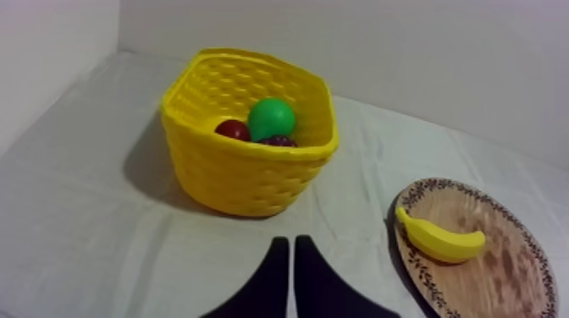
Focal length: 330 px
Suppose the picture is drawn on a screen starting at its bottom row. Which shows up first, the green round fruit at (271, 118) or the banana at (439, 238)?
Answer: the banana
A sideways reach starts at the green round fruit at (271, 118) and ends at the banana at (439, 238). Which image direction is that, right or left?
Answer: right
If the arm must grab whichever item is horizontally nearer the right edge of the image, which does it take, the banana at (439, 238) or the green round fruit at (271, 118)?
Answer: the banana
